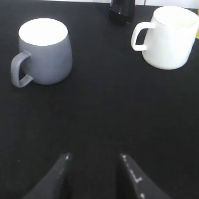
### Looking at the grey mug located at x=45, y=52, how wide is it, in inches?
3.4 inches wide.

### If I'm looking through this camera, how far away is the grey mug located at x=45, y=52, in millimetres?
About 363 millimetres.

